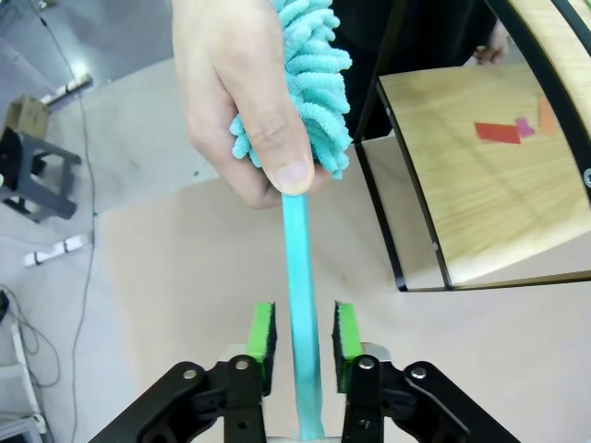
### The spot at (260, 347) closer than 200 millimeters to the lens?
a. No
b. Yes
b. Yes

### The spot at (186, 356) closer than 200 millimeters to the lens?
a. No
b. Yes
a. No

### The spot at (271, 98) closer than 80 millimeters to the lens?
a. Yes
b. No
b. No

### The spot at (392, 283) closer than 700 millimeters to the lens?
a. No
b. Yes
b. Yes

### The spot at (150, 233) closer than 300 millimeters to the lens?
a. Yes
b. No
b. No

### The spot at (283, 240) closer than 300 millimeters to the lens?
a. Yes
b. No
b. No

